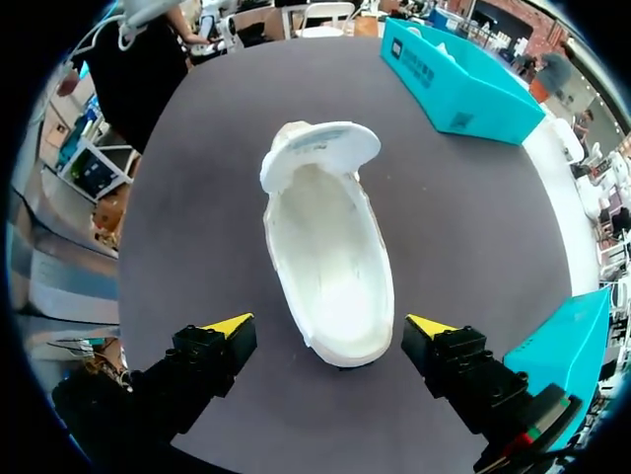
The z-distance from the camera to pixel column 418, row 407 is 19 centimeters.
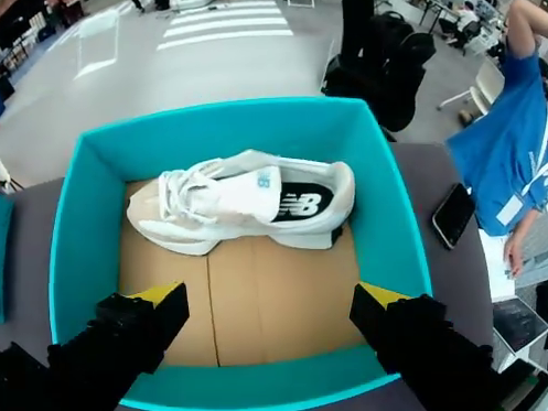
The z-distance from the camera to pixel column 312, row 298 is 29 centimeters.
